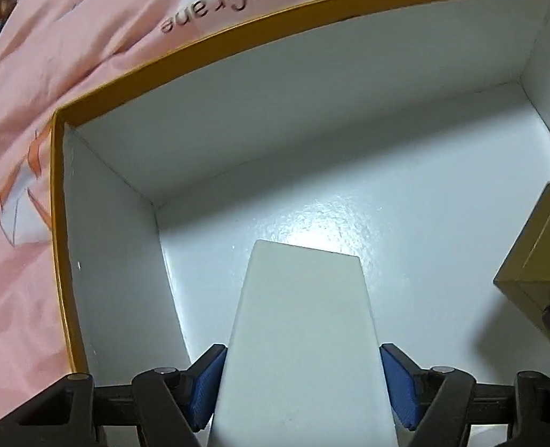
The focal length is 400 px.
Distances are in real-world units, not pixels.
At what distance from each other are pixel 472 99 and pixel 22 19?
0.567 metres

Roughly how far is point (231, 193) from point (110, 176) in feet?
0.268

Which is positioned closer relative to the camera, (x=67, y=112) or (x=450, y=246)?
(x=67, y=112)

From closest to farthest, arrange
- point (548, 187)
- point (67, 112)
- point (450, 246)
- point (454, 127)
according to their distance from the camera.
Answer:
point (548, 187), point (67, 112), point (450, 246), point (454, 127)

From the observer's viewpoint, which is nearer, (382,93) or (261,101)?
(261,101)

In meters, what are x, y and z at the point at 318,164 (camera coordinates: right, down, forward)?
(0.029, -0.039, 0.259)

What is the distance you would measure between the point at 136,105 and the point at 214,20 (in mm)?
209

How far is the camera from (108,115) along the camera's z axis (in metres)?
0.180

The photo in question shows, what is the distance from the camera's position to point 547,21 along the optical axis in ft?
0.610

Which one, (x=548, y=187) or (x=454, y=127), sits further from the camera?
(x=454, y=127)

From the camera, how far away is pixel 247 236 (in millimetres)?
251

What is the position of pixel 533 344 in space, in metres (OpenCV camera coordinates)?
(0.151, 0.069, 0.189)

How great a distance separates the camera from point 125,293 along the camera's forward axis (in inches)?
7.36

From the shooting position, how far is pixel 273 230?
25.0cm

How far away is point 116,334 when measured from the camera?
163 millimetres

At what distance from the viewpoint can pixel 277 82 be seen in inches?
8.11

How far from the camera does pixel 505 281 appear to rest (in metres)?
0.129

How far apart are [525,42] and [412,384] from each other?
0.797 ft

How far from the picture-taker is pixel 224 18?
342 millimetres

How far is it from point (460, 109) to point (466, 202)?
0.243 ft

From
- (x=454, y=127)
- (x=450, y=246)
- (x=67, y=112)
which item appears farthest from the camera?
(x=454, y=127)

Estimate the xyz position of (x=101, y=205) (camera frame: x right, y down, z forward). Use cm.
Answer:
(-8.9, -1.0, 19.1)

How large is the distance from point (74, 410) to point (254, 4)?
1.201 ft
